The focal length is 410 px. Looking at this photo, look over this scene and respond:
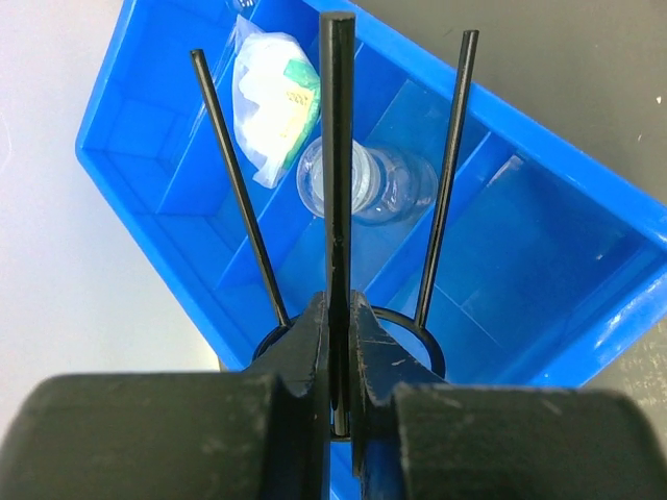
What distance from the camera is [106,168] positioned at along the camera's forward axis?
0.32m

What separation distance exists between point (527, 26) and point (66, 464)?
26.9cm

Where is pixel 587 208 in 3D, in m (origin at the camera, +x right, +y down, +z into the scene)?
(0.128, -0.022, 0.208)

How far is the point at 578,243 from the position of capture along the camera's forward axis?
0.692ft

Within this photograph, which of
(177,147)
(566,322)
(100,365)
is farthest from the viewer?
(177,147)

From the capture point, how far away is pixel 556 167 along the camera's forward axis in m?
0.14

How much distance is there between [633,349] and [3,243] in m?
0.41

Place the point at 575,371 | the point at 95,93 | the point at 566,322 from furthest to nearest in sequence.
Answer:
the point at 95,93 → the point at 566,322 → the point at 575,371

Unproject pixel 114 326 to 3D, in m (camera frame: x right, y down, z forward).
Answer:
(-0.194, 0.066, 0.349)

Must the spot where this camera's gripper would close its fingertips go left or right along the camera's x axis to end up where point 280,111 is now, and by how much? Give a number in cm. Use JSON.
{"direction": "left", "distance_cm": 3.3}

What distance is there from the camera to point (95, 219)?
351mm

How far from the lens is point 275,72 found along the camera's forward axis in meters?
0.21

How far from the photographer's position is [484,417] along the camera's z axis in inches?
1.23

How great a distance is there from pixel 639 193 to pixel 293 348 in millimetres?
124

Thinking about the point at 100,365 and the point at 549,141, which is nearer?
the point at 549,141

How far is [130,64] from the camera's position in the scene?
0.30 metres

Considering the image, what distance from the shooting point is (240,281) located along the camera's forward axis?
0.947 feet

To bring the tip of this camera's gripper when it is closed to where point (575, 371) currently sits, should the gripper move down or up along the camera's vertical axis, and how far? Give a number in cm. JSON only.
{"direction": "down", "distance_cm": 2.4}

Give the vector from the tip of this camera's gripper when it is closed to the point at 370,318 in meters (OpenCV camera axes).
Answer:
(0.008, 0.000, -0.034)

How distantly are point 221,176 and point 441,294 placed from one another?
194mm

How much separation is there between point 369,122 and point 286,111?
6.2 centimetres

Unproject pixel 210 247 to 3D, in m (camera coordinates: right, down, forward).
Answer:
(-0.098, -0.003, 0.310)

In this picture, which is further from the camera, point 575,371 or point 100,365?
point 100,365

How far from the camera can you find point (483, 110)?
157mm

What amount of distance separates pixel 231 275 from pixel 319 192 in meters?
0.12

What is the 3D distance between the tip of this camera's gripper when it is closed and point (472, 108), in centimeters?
9.1

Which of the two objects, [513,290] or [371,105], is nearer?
[513,290]
